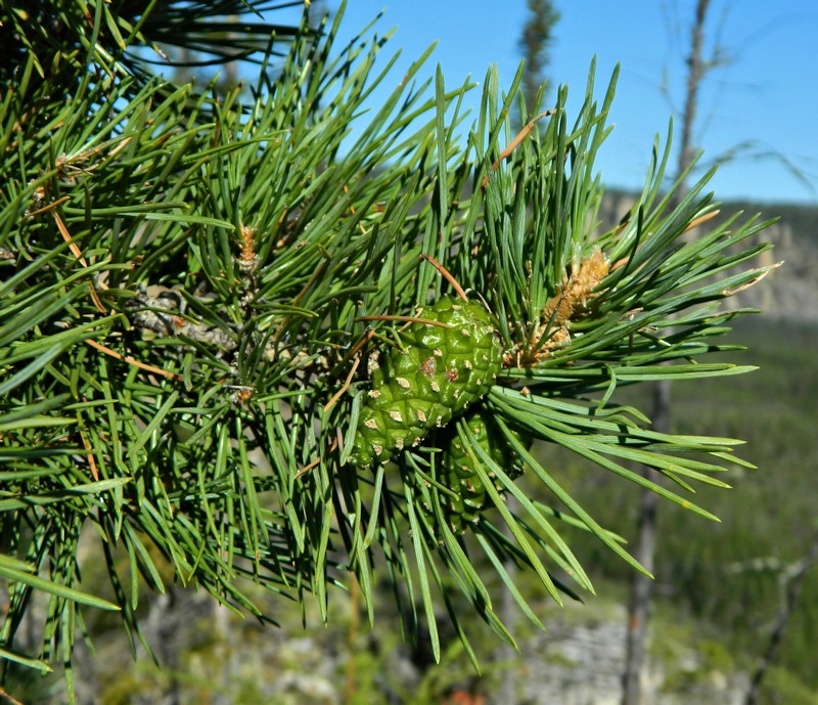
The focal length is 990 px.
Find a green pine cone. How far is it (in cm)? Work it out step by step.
Location: (426, 379)
Opposite edges: (353, 460), (486, 311)
Span in the image = √((486 - 353)² + (460 - 311)²) = 200 px
Actual span ≈ 4.0 cm
Depth = focal length · actual span / span in the image = 990 · 4.0 / 200 = 19.8 cm
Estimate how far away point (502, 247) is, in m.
0.205
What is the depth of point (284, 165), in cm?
21.7
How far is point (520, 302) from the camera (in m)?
0.216
